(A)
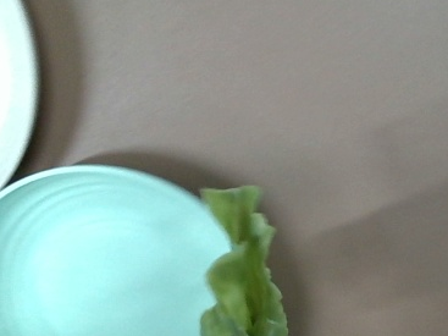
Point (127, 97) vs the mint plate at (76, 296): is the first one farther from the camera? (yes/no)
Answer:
no
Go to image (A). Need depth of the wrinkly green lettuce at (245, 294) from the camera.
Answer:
~13.9 centimetres
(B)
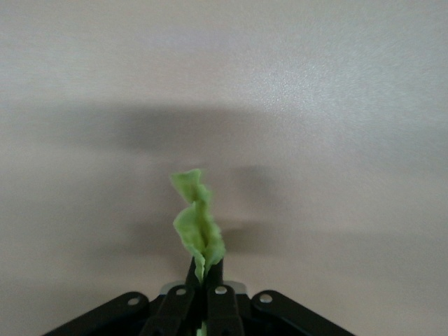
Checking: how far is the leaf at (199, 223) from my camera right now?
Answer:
~14.5 centimetres
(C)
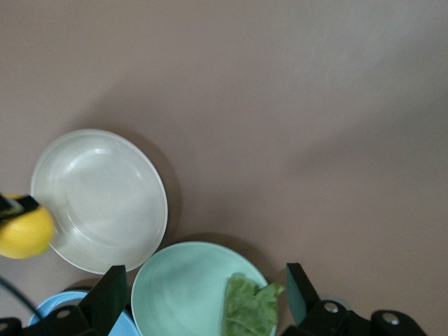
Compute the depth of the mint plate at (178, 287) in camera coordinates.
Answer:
~38.0 centimetres
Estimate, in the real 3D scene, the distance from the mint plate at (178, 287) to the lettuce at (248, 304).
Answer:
~10.2 centimetres
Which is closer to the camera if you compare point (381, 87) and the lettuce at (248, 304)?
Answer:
point (381, 87)
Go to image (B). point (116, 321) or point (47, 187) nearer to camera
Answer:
point (116, 321)
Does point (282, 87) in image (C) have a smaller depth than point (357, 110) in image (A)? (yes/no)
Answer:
no
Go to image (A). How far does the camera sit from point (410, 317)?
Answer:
~25.7 centimetres
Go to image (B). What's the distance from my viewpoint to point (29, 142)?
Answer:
~18.8 centimetres
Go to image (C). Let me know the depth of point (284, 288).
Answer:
~34.8 centimetres
